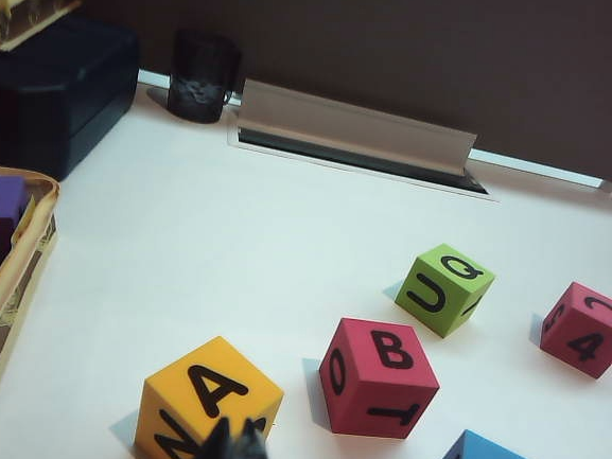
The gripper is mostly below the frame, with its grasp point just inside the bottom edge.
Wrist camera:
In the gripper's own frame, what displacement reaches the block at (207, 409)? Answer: left: 1.0 in, then down: 3.9 in, then forward: 3.7 in
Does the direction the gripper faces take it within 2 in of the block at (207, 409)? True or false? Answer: false
